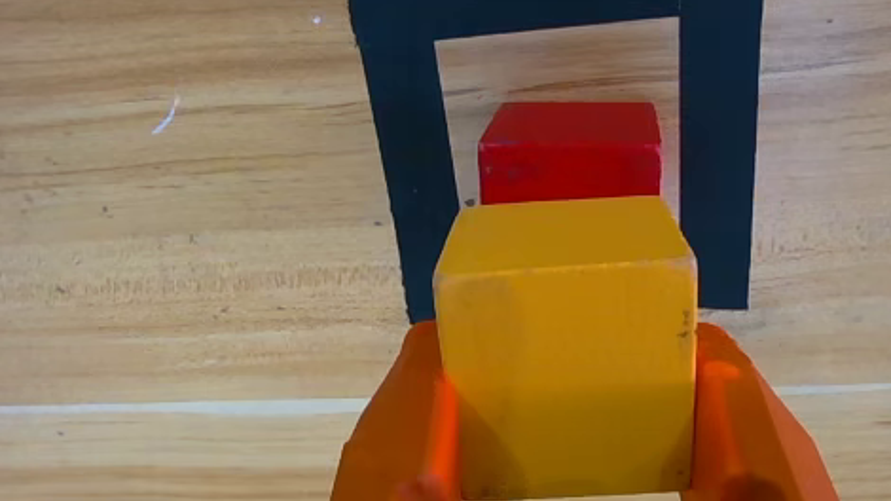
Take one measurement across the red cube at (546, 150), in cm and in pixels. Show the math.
True size ≈ 4.0 cm
Endpoints: (477, 154), (661, 145)
Size in the image = √((661 − 477)² + (154 − 145)²) = 184 px
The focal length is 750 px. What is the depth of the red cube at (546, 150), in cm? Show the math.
Depth = focal length × true size ÷ size in the image = 750 × 4.0 ÷ 184 = 16.3 cm
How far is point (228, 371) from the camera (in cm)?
24.5
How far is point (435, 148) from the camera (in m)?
0.204
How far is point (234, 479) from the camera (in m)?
0.268
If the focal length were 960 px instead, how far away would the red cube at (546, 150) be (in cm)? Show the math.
Depth = focal length × true size ÷ size in the image = 960 × 4.0 ÷ 184 = 20.9 cm
